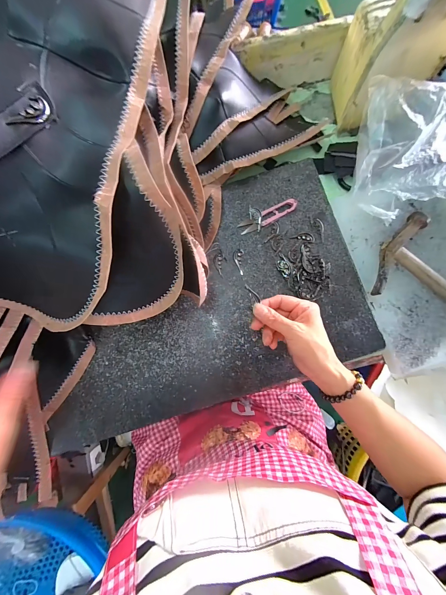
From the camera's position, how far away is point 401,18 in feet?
0.95

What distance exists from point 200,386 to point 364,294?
0.967 ft

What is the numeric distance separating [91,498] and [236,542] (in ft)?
2.70

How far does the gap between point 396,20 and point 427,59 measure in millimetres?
96

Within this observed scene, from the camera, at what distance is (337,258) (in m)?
0.39

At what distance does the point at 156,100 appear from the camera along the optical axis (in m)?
0.30

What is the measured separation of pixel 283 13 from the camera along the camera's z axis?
138.2cm

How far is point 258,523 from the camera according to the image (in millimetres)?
192

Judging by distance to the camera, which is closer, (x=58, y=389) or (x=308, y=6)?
(x=58, y=389)

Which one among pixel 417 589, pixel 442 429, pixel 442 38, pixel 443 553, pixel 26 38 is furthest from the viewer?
pixel 442 429

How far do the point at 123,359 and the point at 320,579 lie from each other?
32.3cm

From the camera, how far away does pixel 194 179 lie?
29.9cm

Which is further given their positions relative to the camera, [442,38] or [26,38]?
[442,38]

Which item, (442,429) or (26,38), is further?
(442,429)

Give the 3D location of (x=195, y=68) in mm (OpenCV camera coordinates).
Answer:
(-40, -324, 342)

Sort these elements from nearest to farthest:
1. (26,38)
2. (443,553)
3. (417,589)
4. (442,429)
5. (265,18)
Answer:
1. (417,589)
2. (443,553)
3. (26,38)
4. (442,429)
5. (265,18)

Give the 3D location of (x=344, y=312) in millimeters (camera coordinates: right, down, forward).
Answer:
(191, 24, 377)

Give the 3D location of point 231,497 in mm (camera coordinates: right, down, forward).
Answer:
(8, 179, 212)

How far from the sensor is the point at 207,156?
1.233ft

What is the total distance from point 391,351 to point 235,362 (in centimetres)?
24.1

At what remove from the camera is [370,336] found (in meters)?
0.37

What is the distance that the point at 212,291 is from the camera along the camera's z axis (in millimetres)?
387

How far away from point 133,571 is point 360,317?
38.5cm
